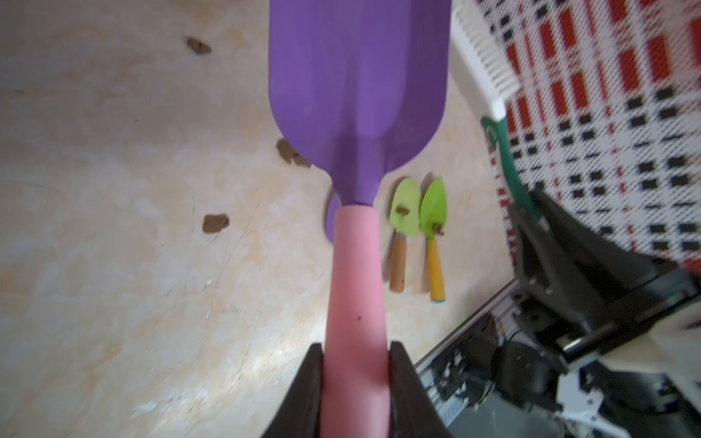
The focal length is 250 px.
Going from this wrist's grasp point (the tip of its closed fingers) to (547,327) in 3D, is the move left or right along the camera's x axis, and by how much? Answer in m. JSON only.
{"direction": "right", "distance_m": 0.149}

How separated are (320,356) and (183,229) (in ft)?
0.856

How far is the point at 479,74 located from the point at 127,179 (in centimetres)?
32.9

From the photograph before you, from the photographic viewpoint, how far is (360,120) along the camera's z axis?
0.317 feet

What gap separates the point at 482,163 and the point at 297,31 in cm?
58.6

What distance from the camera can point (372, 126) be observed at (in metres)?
0.098

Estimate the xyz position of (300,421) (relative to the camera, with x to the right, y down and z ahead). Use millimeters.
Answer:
(-12, 42, 54)

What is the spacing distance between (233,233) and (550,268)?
1.000 ft

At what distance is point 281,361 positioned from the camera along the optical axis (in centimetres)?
31.0

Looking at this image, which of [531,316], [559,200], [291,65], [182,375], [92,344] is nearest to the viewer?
[291,65]

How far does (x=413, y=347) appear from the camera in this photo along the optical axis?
42.6cm

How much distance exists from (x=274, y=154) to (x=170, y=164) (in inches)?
4.42

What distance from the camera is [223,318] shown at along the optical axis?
0.281 metres

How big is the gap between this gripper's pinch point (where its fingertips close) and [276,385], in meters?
0.274

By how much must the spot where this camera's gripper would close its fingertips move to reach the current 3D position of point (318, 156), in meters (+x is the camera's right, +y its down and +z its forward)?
(-0.014, -0.073, 0.003)

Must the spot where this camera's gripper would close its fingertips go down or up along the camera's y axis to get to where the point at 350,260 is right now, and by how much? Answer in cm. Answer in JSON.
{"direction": "up", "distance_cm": 3.6}

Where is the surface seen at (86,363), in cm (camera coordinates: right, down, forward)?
(-24.2, 12.4, 22.2)

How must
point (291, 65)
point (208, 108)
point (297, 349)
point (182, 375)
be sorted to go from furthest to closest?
point (297, 349)
point (208, 108)
point (182, 375)
point (291, 65)

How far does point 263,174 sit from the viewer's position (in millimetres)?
314

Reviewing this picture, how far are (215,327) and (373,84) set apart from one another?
0.293 meters

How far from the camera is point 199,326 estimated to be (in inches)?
10.56

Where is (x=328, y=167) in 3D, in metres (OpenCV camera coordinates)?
(-0.010, -0.018, 0.099)

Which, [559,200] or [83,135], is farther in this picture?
[559,200]

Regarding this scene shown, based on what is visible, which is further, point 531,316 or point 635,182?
point 635,182

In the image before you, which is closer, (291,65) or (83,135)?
(291,65)

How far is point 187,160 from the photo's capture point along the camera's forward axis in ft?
0.895

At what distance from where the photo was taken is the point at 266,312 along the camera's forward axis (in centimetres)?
30.5
